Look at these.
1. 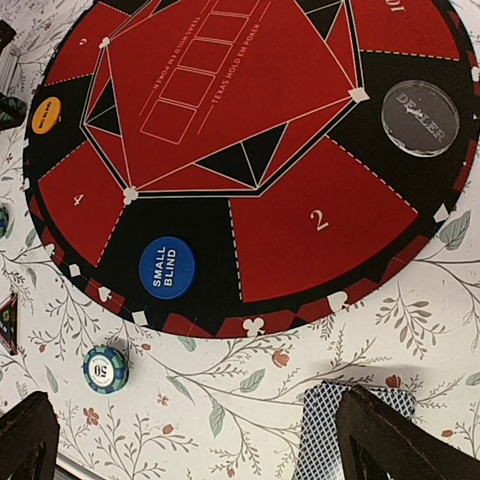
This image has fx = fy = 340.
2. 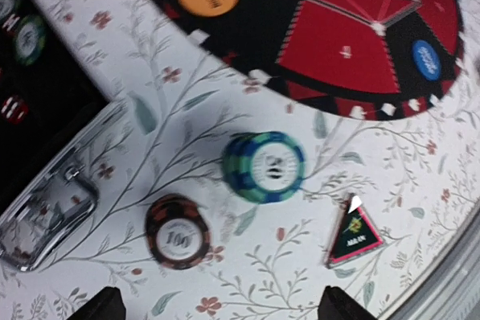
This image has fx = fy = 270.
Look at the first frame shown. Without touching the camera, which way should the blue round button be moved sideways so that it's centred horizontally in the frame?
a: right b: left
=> a
